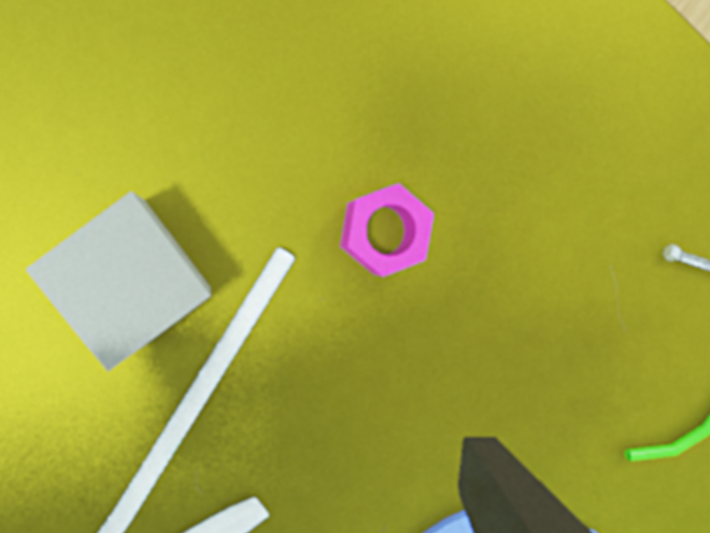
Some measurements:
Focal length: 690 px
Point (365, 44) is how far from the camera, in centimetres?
23.5
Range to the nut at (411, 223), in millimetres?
231
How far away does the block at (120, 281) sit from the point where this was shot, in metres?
0.187
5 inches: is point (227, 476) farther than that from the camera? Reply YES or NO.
YES
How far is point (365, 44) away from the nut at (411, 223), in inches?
2.4
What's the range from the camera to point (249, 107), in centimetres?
22.8
